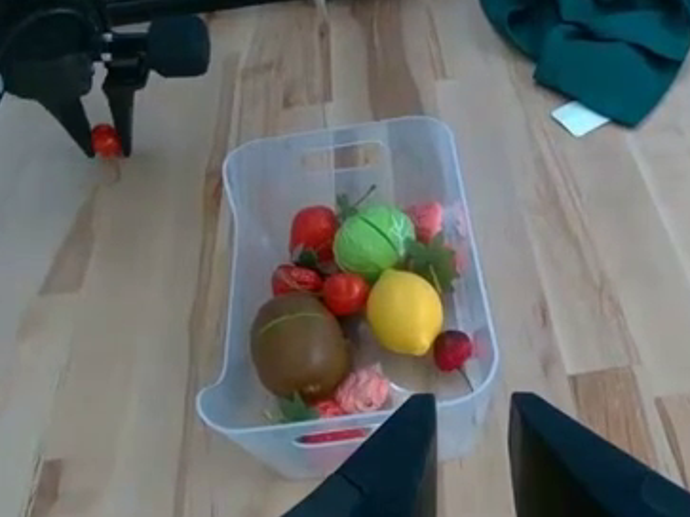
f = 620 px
Numbering them 1 and 2 from the left in this photo, which gets number 1, the brown kiwi or the yellow toy lemon?
A: the brown kiwi
B: the yellow toy lemon
Answer: A: the brown kiwi
In standard image pixel coordinates, would the check x(the brown kiwi) < x(the yellow toy lemon) pass?
A: yes
B: no
Answer: A: yes
